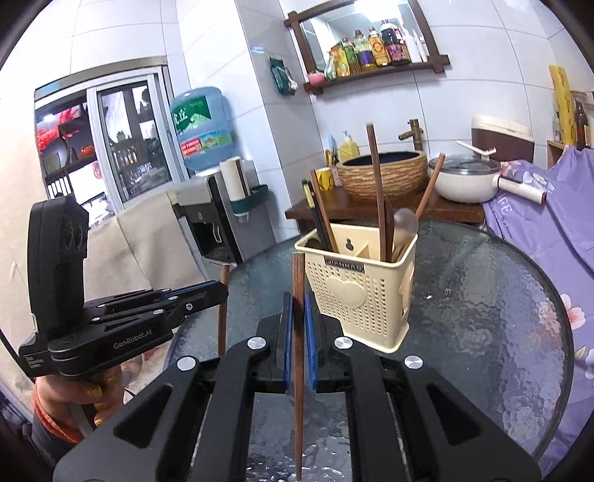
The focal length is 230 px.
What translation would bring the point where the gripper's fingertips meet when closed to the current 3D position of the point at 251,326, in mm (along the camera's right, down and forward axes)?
(-86, 126, 268)

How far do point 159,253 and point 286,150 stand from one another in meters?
0.801

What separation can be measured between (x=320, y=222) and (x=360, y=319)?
0.475 ft

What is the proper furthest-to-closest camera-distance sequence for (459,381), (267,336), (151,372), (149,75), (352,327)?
(149,75)
(151,372)
(352,327)
(459,381)
(267,336)

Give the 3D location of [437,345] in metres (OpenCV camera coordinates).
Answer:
(0.197, 0.149, 0.250)

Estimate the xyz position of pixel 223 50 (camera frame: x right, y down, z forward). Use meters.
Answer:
(-0.357, -0.917, 0.785)

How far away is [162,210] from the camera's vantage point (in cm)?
100.3

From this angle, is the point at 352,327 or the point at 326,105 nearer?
the point at 352,327

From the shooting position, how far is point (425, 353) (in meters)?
0.247

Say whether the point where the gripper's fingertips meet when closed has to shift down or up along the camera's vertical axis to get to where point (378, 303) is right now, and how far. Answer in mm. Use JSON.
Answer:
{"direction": "down", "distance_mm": 37}

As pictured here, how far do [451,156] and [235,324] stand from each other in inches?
34.87

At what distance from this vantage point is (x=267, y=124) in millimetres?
892

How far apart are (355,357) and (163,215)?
1.178 metres

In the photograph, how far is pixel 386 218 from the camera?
219mm

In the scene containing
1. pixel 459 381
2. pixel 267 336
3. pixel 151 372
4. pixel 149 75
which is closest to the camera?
pixel 267 336

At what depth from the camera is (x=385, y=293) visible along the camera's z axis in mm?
226

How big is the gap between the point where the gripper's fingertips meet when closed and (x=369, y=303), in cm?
15.4

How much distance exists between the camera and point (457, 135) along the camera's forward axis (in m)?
0.795

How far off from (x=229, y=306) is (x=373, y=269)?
352 millimetres

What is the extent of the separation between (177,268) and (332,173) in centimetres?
95.1

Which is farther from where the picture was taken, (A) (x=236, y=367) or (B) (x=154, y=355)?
(B) (x=154, y=355)

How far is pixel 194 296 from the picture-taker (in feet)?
0.483

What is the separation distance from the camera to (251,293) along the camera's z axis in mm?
492

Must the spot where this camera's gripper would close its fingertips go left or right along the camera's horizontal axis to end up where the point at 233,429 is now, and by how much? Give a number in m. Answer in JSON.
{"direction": "left", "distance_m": 0.016}

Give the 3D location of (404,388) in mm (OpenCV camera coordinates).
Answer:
(33, 46, 54)

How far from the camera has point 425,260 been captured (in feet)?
1.409

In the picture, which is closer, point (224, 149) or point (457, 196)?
point (457, 196)
